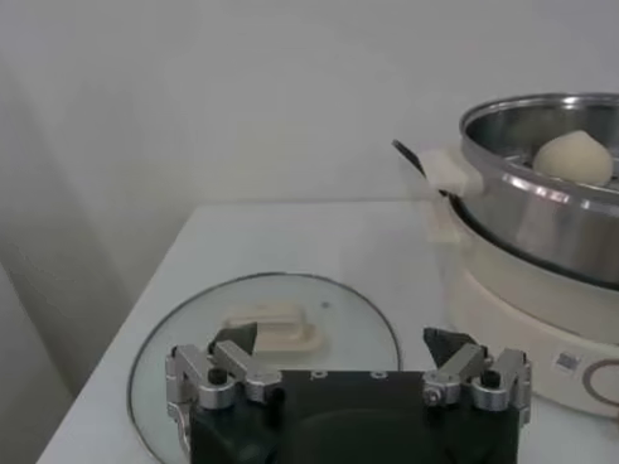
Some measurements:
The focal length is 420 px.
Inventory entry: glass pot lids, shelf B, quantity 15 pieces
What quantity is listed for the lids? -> 15 pieces
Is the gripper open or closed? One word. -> Open
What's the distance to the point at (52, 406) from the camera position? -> 76.4 centimeters
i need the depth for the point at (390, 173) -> 71.8 centimeters
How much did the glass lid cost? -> The photo can't show what the lid cost.
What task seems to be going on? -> Steaming food
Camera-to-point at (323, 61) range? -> 62.9 centimeters
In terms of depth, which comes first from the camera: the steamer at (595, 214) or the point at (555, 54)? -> The steamer at (595, 214)
